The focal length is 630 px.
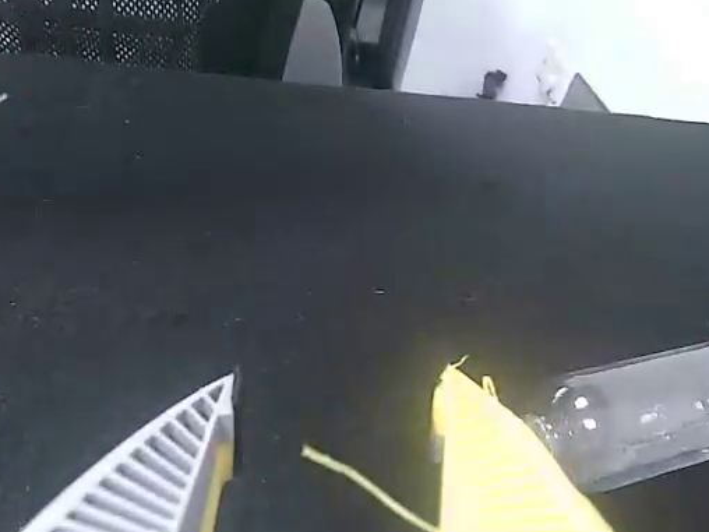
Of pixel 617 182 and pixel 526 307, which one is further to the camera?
pixel 617 182

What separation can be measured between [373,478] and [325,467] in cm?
1.8

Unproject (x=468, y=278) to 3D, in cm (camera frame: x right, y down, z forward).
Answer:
(5.6, 0.6, 32.1)

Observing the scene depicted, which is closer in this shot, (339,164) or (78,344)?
(78,344)

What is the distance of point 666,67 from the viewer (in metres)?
1.178

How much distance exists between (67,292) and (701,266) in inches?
12.88

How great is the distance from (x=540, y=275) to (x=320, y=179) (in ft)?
0.424

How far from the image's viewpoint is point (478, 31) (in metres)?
1.700

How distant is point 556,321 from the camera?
309 millimetres

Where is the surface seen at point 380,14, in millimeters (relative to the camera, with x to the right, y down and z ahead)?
(68, -676, 1740)

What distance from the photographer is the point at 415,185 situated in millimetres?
374

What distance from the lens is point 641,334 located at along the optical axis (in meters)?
0.314

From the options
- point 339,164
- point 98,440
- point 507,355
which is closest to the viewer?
point 98,440

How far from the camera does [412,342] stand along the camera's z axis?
0.282 metres

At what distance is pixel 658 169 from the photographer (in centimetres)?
43.4

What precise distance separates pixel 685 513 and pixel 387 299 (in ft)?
0.466

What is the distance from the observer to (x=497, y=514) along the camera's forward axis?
9.3 centimetres
